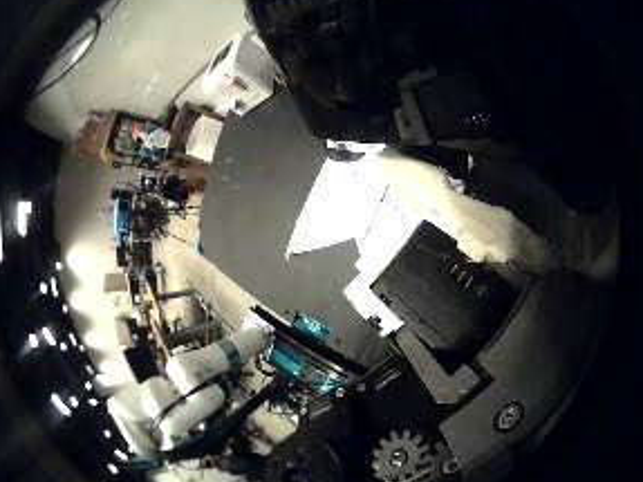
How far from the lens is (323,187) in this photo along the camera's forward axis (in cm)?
33.3

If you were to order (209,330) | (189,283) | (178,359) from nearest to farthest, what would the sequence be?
(178,359) → (209,330) → (189,283)

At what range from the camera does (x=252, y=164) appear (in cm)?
45.6

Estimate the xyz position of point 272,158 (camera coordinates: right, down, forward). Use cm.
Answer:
(-13.2, -22.5, 42.1)

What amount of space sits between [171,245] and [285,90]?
12.362 ft

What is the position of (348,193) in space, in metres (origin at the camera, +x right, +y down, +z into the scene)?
(0.051, -0.088, 0.313)

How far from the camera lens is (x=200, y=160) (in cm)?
97.2

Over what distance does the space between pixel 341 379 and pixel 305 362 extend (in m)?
0.123

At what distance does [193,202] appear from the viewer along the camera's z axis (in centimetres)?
207.7

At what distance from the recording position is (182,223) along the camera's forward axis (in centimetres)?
240.9

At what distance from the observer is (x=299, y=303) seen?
1.254 feet

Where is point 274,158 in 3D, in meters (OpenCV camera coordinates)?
(-0.124, -0.223, 0.418)

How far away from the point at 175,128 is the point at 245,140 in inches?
35.23

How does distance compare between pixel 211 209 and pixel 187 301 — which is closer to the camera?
pixel 211 209

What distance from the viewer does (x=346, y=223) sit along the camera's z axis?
32.0cm

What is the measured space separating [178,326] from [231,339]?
3.886 m

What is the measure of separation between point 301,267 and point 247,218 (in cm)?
22.4

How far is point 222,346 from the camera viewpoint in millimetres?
402

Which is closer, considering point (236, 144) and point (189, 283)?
point (236, 144)

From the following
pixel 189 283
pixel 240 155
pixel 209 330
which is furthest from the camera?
pixel 189 283

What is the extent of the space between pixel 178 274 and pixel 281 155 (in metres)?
3.438

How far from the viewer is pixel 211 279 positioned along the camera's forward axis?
75.73 inches

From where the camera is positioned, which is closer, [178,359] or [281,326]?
[178,359]
